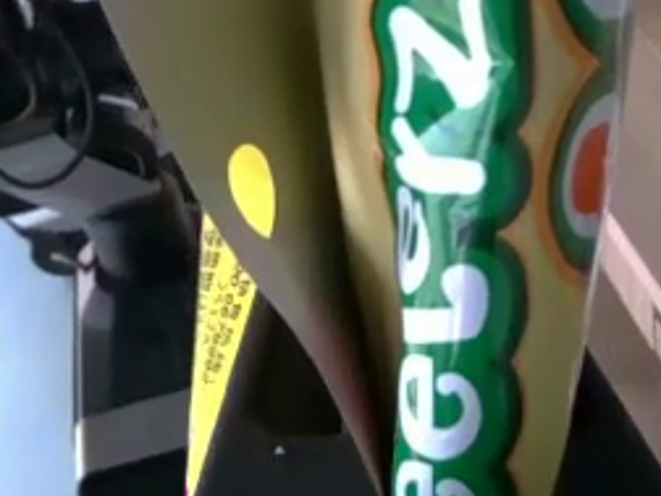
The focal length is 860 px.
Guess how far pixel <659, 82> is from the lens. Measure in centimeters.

The camera is 83.1 cm from pixel <659, 82>.

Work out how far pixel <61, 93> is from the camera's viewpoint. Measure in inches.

Around 24.0 in.

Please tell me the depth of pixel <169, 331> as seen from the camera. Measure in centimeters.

Looks like 74.8 cm.

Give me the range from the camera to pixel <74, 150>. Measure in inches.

Depth: 25.0 in.

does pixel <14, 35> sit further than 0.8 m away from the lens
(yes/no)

No

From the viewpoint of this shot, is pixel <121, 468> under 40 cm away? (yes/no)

No

